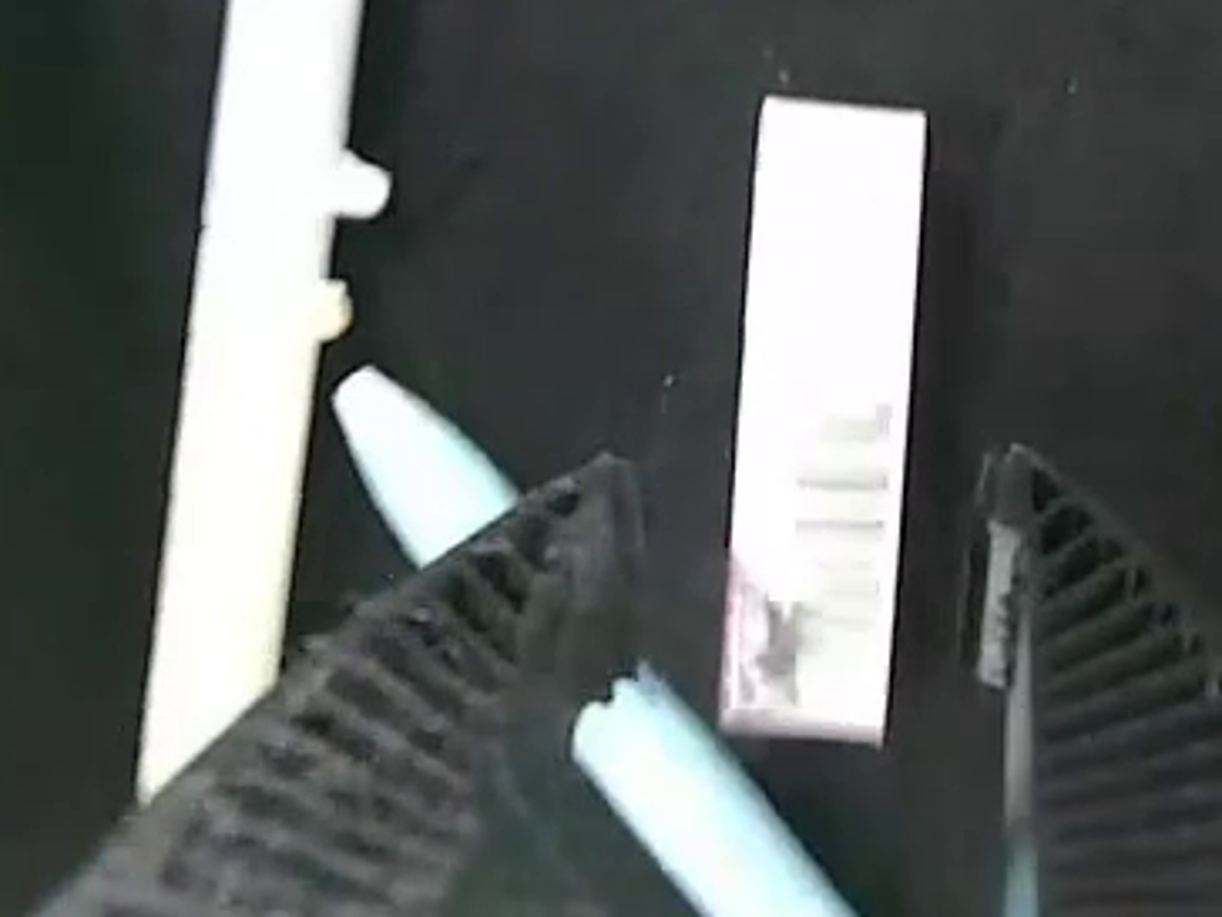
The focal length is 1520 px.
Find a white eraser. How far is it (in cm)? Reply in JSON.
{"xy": [827, 371], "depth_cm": 15.6}
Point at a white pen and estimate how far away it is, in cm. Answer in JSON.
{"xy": [283, 169], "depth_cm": 15.8}
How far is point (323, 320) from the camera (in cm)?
16.1
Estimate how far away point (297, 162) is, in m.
0.158
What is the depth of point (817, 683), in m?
0.157
